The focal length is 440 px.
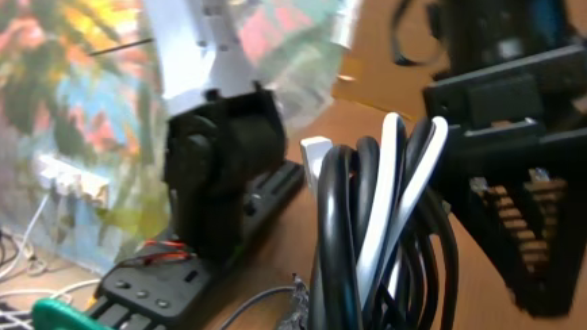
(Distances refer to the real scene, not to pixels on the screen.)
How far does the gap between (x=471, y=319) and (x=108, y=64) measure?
1048 mm

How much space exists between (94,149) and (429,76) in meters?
0.960

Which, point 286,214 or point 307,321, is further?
point 286,214

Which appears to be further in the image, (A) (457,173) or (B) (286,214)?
(B) (286,214)

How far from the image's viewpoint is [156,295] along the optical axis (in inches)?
13.75

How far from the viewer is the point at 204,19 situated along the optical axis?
1.091 ft

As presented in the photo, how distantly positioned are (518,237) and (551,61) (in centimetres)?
6.5

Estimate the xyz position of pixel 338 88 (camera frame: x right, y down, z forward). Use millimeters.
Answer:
(97, -160, 919)

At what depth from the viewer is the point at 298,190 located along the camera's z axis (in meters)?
0.572

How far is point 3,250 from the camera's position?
1.515 m

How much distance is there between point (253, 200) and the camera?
48.3 centimetres

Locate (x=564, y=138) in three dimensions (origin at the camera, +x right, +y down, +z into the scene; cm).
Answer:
(8.6, -0.8, 13.3)

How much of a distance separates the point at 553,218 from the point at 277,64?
2.810 feet

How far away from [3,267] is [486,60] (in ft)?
5.449

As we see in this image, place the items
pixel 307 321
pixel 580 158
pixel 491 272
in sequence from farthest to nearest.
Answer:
pixel 491 272, pixel 580 158, pixel 307 321

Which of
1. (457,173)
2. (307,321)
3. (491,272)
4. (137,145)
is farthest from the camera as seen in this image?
(137,145)

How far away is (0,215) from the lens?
1592 millimetres

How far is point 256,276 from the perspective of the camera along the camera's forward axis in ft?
1.393

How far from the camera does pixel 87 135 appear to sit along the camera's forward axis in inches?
50.41

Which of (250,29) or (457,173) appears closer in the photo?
(457,173)

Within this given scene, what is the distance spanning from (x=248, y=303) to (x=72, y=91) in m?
1.058

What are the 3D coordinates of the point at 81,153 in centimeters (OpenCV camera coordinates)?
(-61.2, -3.3, 132.1)

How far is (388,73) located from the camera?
860 millimetres
